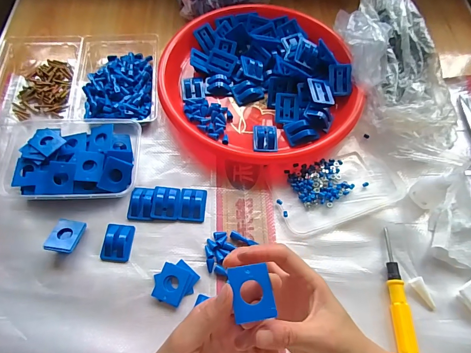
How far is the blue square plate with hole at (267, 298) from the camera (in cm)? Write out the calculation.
Opposite edges: (246, 265), (257, 322)
Physical size ≈ 4.5 cm
Size in the image = √((257 − 246)² + (322 − 265)²) = 58 px
Focal length ≈ 320 px
Distance from the camera = focal length × physical size / size in the image = 320 × 4.5 / 58 = 24.8 cm
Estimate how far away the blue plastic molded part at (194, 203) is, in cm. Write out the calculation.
Opposite edges: (194, 188), (190, 222)
Physical size ≈ 4.3 cm
Size in the image = √((194 − 190)² + (222 − 188)²) = 34 px
Distance from the camera = focal length × physical size / size in the image = 320 × 4.3 / 34 = 40.5 cm
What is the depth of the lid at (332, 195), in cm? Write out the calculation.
Opposite edges: (280, 217), (395, 172)
Physical size ≈ 16.3 cm
Size in the image = √((395 − 280)² + (217 − 172)²) = 123 px
Distance from the camera = focal length × physical size / size in the image = 320 × 16.3 / 123 = 42.4 cm
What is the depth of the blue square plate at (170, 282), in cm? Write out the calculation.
Opposite edges: (178, 265), (162, 303)
Physical size ≈ 4.7 cm
Size in the image = √((178 − 162)² + (303 − 265)²) = 41 px
Distance from the camera = focal length × physical size / size in the image = 320 × 4.7 / 41 = 36.7 cm
